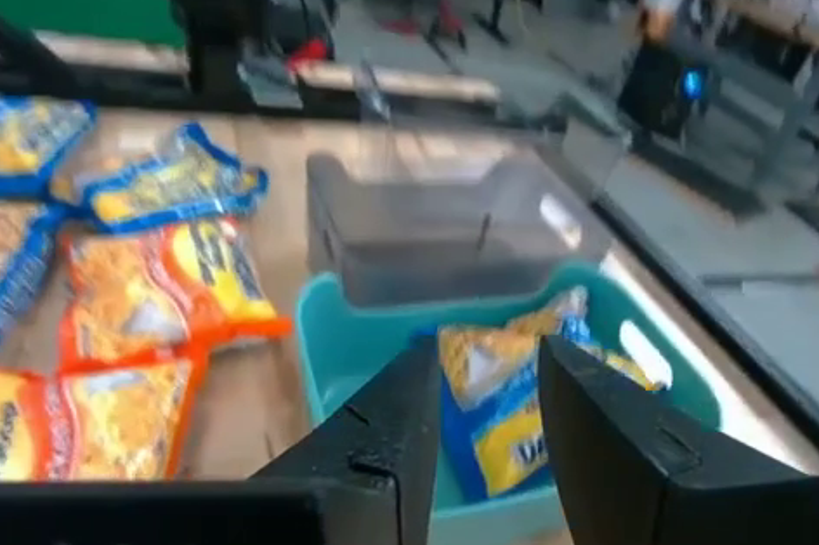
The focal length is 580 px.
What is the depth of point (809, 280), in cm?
243.7
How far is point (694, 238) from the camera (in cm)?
249.6
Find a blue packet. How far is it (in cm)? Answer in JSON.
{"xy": [191, 183], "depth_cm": 42.3}
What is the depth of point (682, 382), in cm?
31.7
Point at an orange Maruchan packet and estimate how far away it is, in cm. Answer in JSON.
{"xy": [167, 290], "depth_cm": 32.2}
